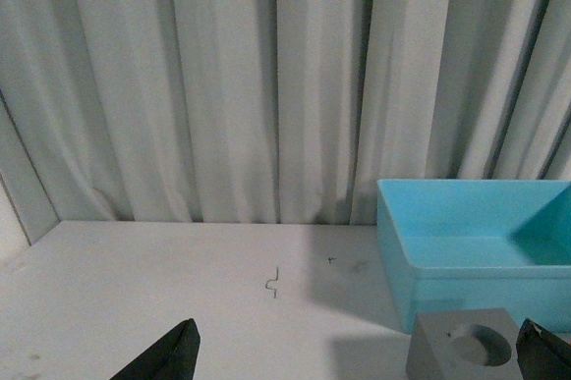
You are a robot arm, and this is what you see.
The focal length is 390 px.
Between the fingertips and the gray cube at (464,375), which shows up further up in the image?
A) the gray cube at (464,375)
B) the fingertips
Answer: B
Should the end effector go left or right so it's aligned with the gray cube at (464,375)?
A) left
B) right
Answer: B
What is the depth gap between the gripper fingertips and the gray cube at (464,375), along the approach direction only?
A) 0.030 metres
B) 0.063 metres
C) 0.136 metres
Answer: C
